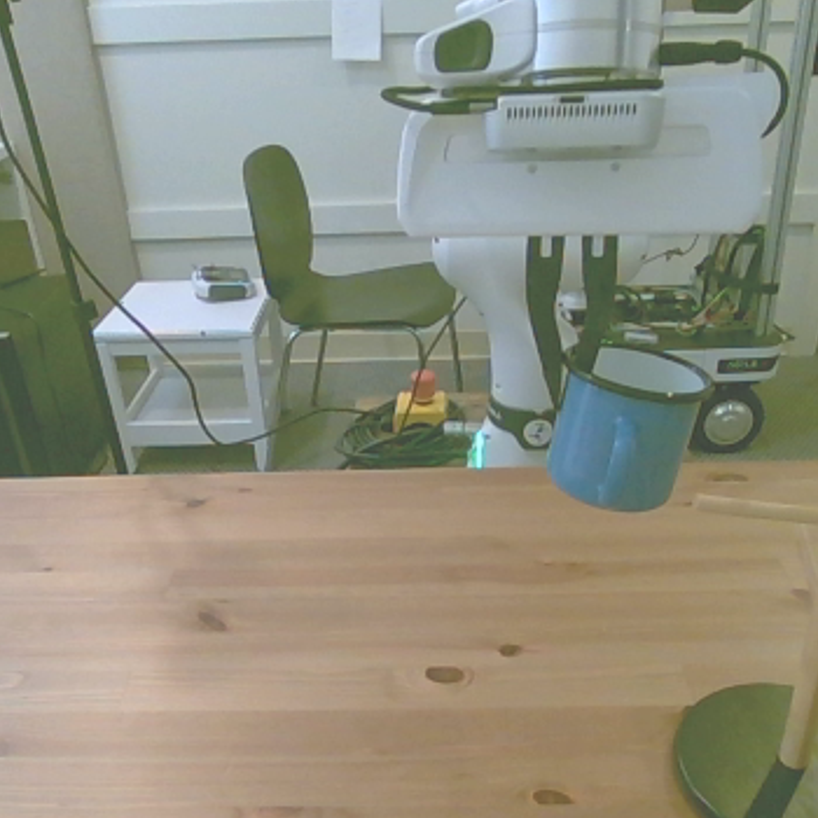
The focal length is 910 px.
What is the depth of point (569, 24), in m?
0.449
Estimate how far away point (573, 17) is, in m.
0.447
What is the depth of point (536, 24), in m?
0.455
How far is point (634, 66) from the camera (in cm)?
46.0
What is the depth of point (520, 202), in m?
0.506
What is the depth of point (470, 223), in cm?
51.6
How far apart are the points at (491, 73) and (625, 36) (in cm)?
6.8
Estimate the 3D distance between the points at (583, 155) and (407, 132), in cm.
9.7
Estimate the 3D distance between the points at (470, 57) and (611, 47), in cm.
7.2
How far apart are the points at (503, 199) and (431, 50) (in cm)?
8.5
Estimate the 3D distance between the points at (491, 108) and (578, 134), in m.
0.049
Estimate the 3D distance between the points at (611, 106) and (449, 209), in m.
0.100
